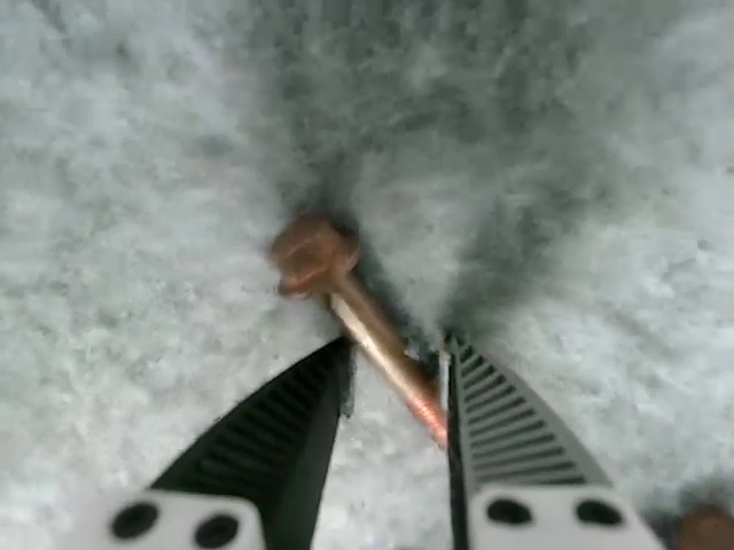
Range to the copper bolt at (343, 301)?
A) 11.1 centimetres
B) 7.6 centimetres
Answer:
A
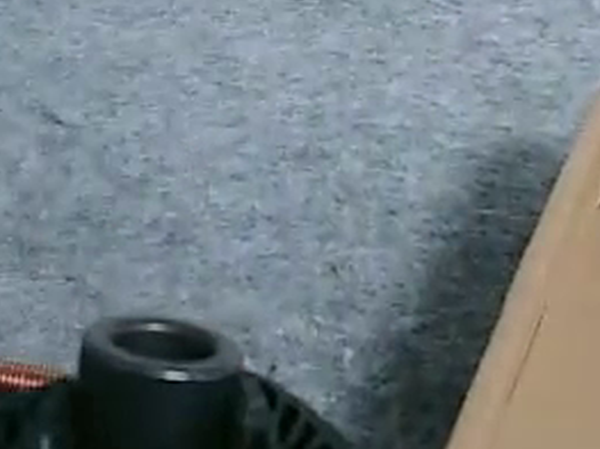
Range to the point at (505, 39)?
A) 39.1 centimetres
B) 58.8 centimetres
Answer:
A
